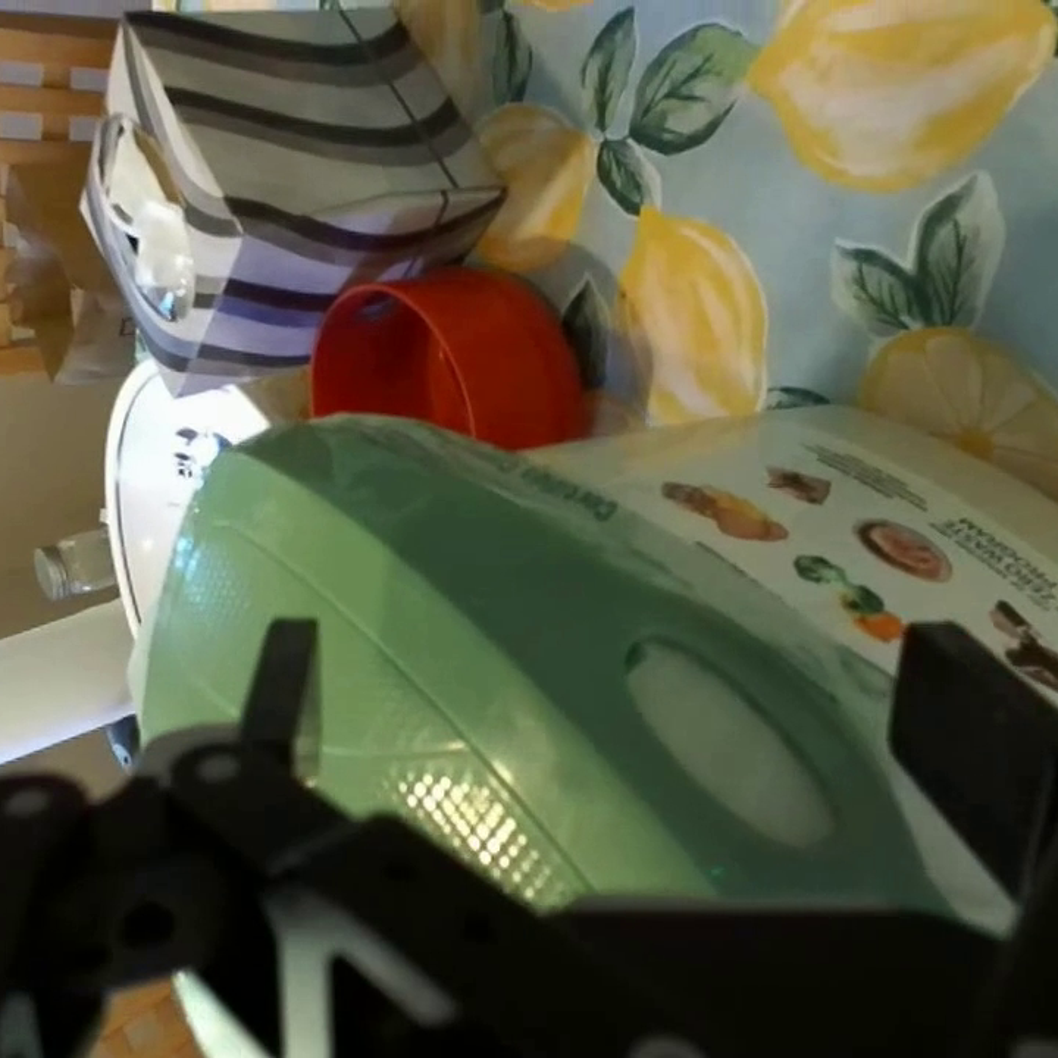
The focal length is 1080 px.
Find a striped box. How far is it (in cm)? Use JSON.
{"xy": [318, 162], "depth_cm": 40.5}
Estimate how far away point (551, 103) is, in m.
0.421
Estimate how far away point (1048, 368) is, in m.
0.308
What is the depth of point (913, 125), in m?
0.318
